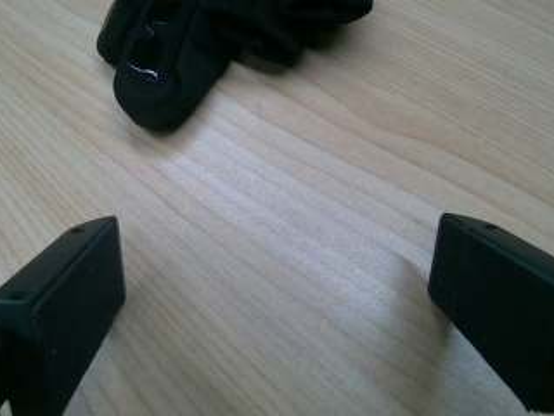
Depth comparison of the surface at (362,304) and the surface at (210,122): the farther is the surface at (210,122).
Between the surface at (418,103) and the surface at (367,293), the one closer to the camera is the surface at (367,293).
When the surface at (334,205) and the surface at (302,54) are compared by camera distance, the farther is the surface at (302,54).
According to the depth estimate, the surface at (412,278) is 10.8cm from the camera.
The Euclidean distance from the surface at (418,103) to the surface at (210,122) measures 7.5cm.
